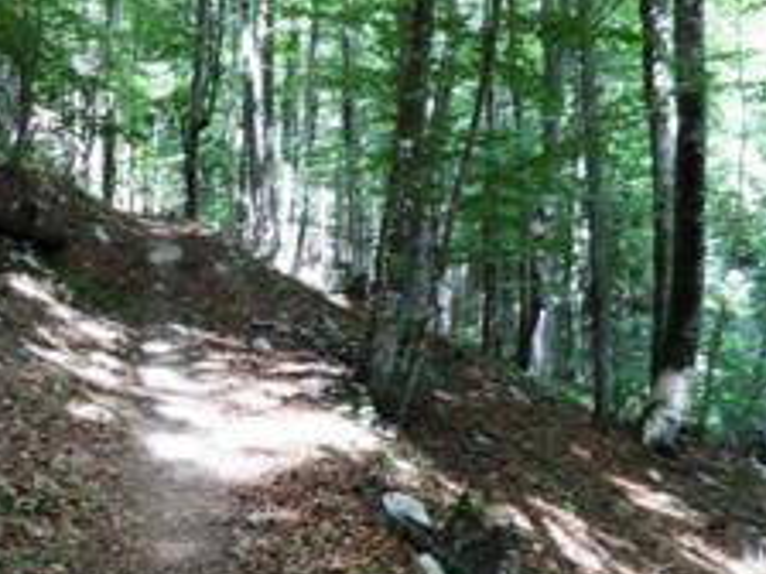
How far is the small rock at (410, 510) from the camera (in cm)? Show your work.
Opposite edges: (381, 505), (431, 518)
Real size ≈ 24.3 cm
Size in pixels = √((431 - 381)² + (518 - 505)²) = 52 px
Focal length ≈ 1040 px
Distance from the camera = focal length × real size / size in pixels = 1040 × 24.3 / 52 = 486.0 cm
